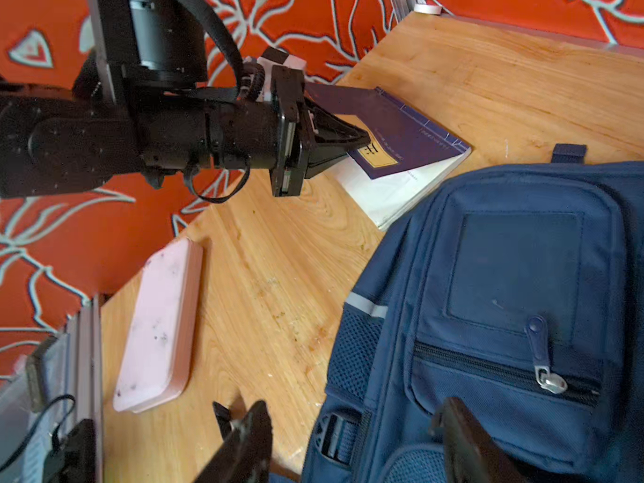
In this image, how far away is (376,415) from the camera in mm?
225

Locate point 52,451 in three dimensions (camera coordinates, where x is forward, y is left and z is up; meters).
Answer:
(0.430, 0.323, -0.239)

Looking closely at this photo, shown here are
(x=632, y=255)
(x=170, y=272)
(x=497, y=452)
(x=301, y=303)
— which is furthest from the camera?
(x=170, y=272)

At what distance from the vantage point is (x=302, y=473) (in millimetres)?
246

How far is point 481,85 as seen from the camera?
0.37m

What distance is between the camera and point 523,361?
0.622 ft

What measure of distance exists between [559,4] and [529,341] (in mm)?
395

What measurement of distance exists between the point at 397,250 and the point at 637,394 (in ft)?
0.58

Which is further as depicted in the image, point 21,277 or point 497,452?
point 21,277

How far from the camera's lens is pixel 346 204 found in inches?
15.51

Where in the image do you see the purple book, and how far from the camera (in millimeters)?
(404,128), 388 millimeters

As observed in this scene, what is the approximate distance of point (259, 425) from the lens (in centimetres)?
8.5

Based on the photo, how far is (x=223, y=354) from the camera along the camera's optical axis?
0.38 meters

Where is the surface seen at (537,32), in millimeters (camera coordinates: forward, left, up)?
(370, -278, 252)

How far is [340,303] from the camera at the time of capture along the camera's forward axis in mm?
333

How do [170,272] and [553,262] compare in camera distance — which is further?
[170,272]

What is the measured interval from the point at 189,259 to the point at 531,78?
0.49m

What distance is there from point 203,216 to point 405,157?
1.142 feet
